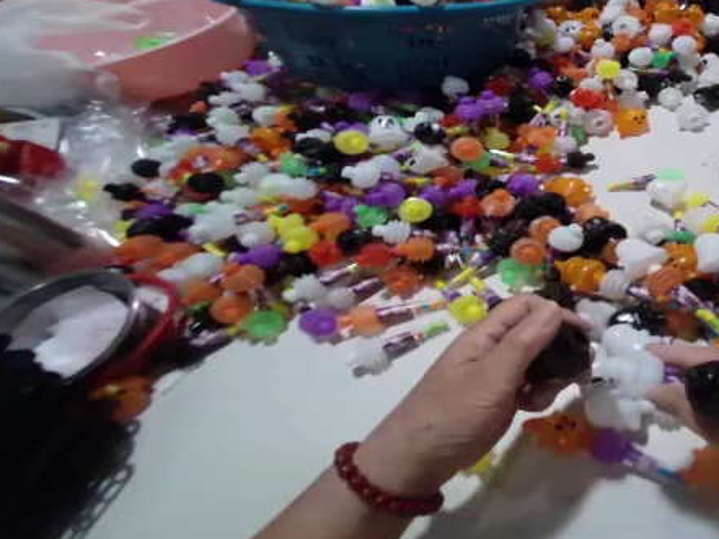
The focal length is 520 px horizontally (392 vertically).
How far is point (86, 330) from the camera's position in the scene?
2.106 ft

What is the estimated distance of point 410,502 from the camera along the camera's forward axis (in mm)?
297

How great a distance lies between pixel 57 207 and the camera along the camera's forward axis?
751 millimetres

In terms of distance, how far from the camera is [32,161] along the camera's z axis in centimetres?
75.5

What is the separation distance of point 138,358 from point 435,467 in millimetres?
356

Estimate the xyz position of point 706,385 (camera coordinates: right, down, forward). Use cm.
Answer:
(13.6, 6.9, 19.2)

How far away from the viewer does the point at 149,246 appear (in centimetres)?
65.2

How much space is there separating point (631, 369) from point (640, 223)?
0.26 meters

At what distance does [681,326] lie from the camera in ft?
1.17

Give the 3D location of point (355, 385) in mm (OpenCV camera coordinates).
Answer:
(5, 126, 502)

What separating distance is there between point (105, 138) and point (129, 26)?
24.3 centimetres

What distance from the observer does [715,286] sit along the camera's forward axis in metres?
0.33

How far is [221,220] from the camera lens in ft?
1.86

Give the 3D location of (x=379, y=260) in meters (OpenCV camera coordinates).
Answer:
(0.020, -0.011, 0.516)

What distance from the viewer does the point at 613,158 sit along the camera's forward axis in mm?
532
